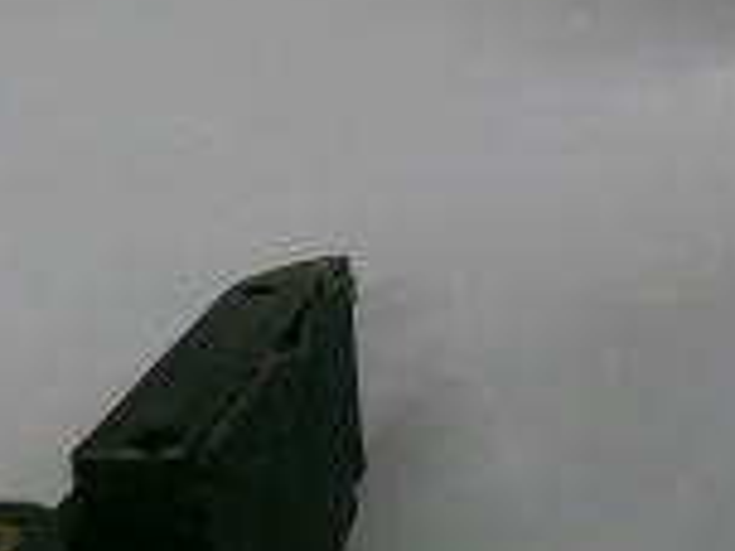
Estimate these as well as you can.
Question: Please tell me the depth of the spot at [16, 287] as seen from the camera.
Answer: It's 17.2 cm away.

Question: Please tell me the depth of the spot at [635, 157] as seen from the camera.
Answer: It's 16.7 cm away.

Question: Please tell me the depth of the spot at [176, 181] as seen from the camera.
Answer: It's 17.8 cm away.

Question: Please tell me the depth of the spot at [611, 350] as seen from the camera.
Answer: It's 15.2 cm away.

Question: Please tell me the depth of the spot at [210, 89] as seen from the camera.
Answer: It's 18.6 cm away.

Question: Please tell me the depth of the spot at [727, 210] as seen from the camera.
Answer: It's 16.0 cm away.

